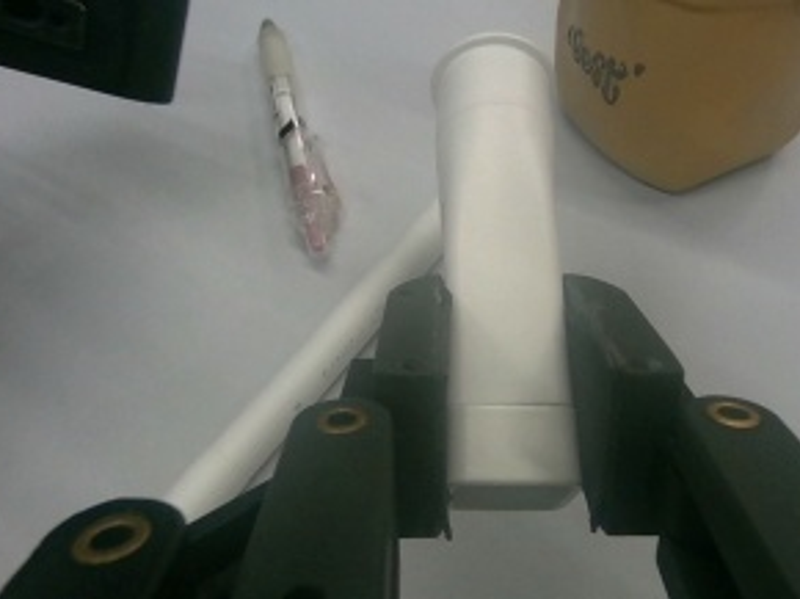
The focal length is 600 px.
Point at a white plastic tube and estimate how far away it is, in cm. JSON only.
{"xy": [511, 415], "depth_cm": 8.0}
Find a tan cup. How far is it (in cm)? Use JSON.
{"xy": [691, 75], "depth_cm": 15.5}
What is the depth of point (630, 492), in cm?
7.5
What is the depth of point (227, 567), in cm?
6.0
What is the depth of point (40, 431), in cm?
15.7
